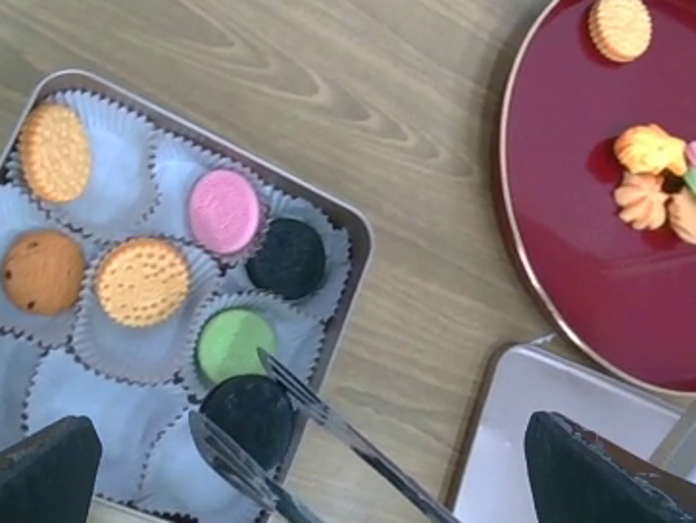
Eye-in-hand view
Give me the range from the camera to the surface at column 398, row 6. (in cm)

It's roughly 49.4 centimetres from the lens.

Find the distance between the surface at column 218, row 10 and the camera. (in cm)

It's roughly 44.7 centimetres from the lens.

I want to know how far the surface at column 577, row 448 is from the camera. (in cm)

Maybe 12.0 centimetres.

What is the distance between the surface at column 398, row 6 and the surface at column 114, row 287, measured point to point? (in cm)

Roughly 25.8 centimetres.

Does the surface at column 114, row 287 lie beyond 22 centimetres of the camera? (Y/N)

Y

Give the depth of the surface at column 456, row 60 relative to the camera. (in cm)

Estimated at 50.4 centimetres.

